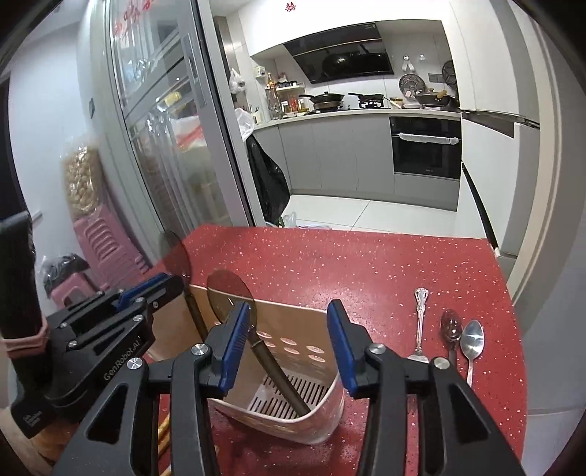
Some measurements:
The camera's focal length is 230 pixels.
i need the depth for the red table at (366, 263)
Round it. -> About 0.36 meters.
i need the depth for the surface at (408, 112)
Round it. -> About 1.21 meters.
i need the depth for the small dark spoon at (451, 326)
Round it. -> About 0.21 meters.
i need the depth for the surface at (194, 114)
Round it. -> About 0.54 meters.
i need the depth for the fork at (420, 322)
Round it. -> About 0.24 meters.
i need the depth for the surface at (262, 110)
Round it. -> About 1.99 meters.
